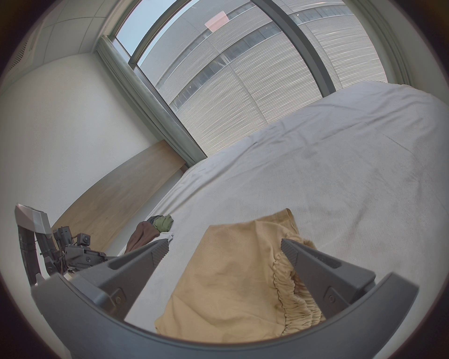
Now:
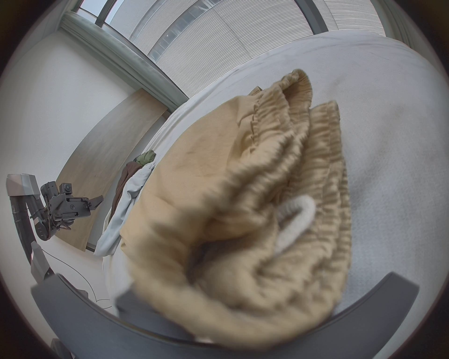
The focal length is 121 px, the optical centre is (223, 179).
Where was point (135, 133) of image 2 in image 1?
[152, 183]
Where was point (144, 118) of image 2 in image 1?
[163, 169]
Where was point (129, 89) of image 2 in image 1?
[152, 139]
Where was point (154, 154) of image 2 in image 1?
[172, 221]
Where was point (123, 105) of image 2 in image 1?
[145, 153]
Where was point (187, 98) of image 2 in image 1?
[205, 156]
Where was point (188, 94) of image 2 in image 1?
[206, 151]
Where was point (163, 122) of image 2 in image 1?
[180, 176]
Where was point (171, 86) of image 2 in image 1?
[191, 143]
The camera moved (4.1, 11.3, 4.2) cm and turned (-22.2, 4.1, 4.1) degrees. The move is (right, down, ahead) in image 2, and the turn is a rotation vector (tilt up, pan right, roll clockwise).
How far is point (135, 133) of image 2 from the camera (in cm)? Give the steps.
Match in image 1: (152, 183)
Lens distortion: too large to triangulate
Estimated depth ≈ 87.3 cm
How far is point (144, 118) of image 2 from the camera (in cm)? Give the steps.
Match in image 1: (163, 169)
Lens distortion: too large to triangulate
Estimated depth ≈ 95.1 cm
